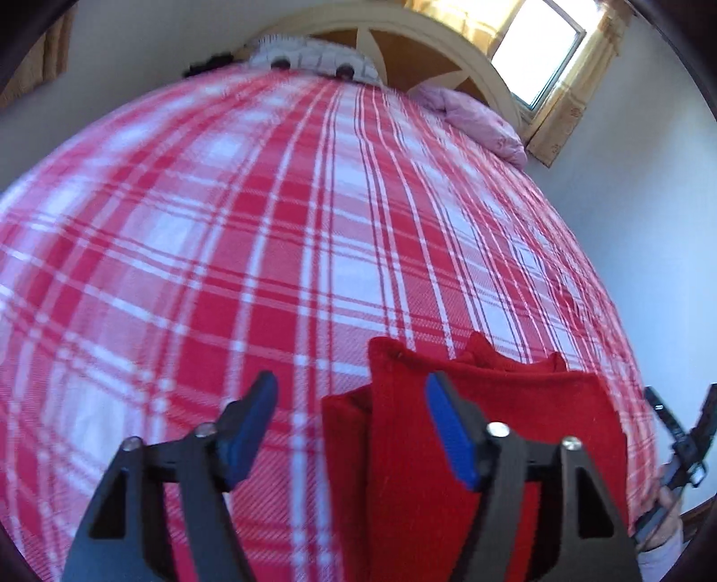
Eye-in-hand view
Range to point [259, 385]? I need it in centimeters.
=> It's 9.5 centimeters away.
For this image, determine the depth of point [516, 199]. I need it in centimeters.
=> Somewhere near 62.7 centimeters.
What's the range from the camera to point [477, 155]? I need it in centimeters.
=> Maybe 75.9 centimeters.
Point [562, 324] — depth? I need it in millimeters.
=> Its depth is about 334 millimeters.
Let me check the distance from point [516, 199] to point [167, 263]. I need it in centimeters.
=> Looks like 80.4 centimeters.
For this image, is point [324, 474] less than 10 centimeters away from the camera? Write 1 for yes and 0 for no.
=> 0
